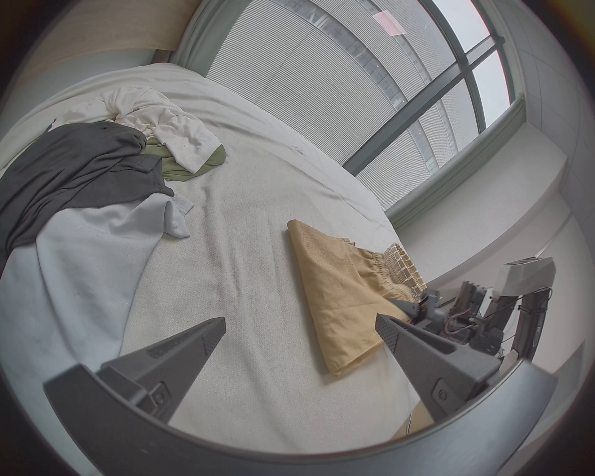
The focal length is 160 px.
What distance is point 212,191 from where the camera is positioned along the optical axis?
24.8 centimetres

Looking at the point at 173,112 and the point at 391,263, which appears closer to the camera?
the point at 173,112

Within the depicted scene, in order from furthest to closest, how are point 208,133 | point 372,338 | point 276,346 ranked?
point 208,133 > point 372,338 > point 276,346

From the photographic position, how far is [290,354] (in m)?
0.182

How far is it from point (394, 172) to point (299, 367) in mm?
1750

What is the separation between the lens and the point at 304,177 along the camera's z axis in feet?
1.668

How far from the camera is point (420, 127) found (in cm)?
101.6

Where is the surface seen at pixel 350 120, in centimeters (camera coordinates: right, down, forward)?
(42.5, -94.5, 107.1)

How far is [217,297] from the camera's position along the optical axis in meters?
0.170

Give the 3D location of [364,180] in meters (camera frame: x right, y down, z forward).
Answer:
(0.659, -0.562, 1.437)

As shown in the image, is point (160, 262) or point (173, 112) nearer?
point (160, 262)

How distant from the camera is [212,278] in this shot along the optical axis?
179 millimetres

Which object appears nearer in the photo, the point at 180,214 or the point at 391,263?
the point at 180,214

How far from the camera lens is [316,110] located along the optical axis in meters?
0.992

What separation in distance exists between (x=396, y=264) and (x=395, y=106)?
1.393 meters

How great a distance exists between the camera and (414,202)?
153.9 cm

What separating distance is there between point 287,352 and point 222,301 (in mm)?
106

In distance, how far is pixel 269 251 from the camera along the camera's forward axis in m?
0.260

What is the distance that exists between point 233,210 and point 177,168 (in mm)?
120

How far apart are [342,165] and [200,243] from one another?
1.504 meters

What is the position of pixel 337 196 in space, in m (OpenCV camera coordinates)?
(0.164, -0.169, 0.621)

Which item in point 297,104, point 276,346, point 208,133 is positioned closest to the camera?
point 276,346

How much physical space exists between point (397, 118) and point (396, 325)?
1.617m
